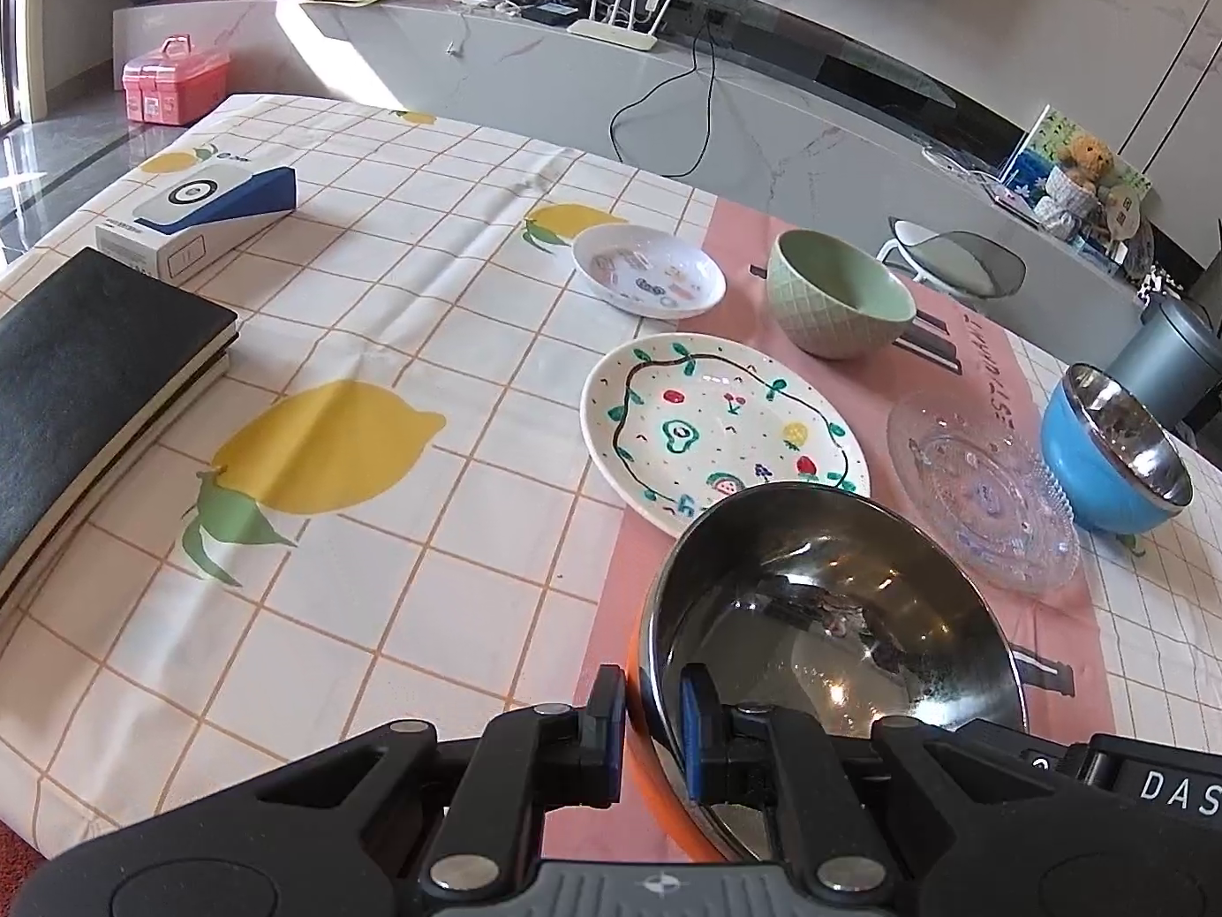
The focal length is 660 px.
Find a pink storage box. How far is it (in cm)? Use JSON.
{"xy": [173, 83], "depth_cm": 99.0}
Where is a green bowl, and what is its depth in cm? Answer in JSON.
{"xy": [821, 299], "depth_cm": 34.1}
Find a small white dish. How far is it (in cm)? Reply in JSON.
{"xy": [644, 270], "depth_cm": 39.0}
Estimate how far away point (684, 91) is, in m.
1.198
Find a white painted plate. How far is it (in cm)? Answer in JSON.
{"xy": [693, 418], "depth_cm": 31.6}
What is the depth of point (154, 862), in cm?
4.9
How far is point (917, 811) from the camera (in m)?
0.074
